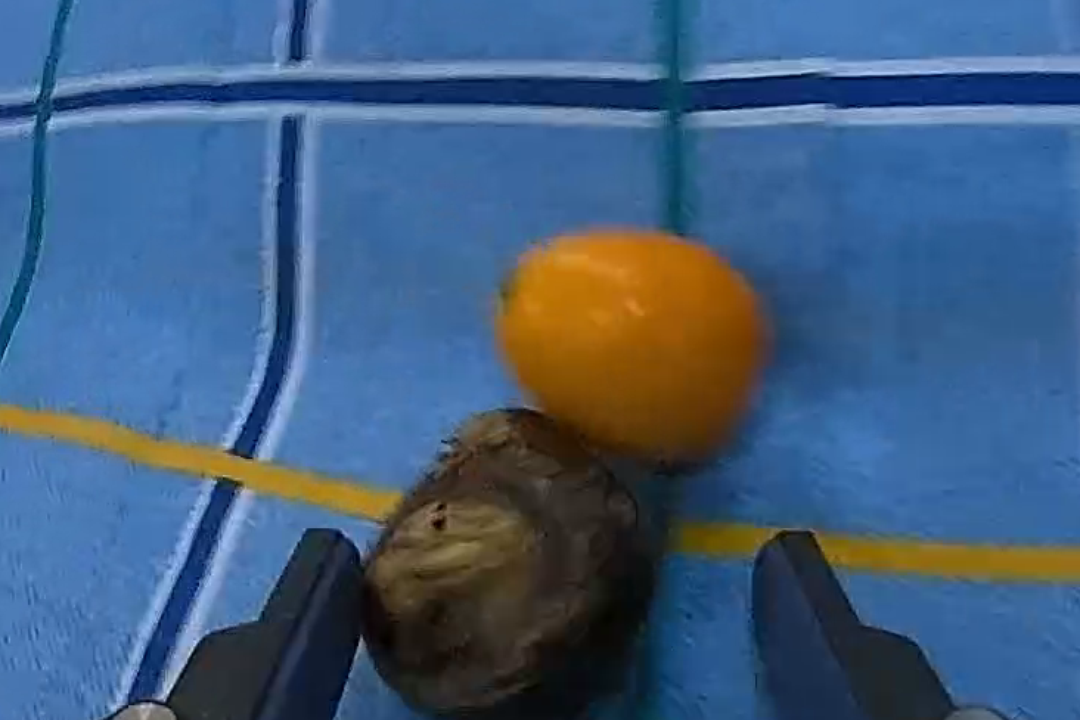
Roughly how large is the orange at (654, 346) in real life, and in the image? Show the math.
Actual size: about 4.0 cm
Opposite edges: (501, 291), (757, 383)
Size in pixels = sqrt((757 - 501)^2 + (383 - 291)^2) = 272 px
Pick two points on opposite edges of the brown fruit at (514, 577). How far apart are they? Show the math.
Actual size: about 3.7 cm
Opposite edges: (384, 520), (635, 631)
Size in pixels = sqrt((635 - 384)^2 + (631 - 520)^2) = 274 px
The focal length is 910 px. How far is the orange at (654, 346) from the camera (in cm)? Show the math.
Distance = focal length * actual size / size in pixels = 910 * 4.0 / 272 = 13.4 cm
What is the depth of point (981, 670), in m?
0.113
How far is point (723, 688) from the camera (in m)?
0.121
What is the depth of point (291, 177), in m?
0.176
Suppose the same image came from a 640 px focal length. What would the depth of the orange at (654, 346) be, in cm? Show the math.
Distance = focal length * actual size / size in pixels = 640 * 4.0 / 272 = 9.4 cm
